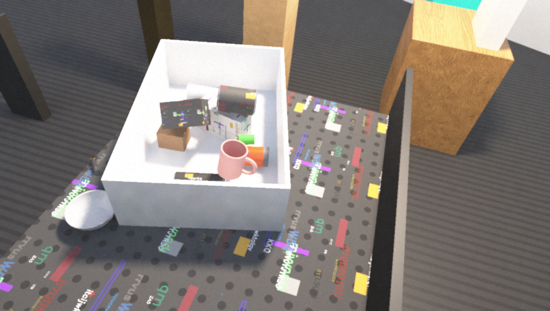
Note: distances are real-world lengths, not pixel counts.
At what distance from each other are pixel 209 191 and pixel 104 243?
29.0 centimetres

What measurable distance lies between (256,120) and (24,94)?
5.073 feet

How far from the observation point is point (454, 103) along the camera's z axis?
6.487ft

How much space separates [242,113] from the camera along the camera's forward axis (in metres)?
1.030

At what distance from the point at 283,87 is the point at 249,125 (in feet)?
0.501

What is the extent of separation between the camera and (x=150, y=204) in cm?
82.7

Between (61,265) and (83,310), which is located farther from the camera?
(61,265)

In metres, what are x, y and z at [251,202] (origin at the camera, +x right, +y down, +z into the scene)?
(-0.054, 0.107, 0.825)

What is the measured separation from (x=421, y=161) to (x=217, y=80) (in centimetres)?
140.3

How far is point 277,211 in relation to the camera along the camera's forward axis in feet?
2.791

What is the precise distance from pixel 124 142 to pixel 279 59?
1.966ft

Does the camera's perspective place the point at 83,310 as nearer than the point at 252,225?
Yes

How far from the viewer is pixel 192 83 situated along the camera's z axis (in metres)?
1.294

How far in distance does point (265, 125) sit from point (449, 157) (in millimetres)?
1487

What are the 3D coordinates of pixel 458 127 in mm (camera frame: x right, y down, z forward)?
(1046, -157, 2070)

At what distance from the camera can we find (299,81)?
8.600 ft

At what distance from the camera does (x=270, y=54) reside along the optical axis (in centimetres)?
121.6

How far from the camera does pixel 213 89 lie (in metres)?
1.191

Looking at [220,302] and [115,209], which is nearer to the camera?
[220,302]

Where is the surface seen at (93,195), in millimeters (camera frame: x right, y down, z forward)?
(-452, 101, 907)

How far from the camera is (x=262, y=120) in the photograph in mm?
1200
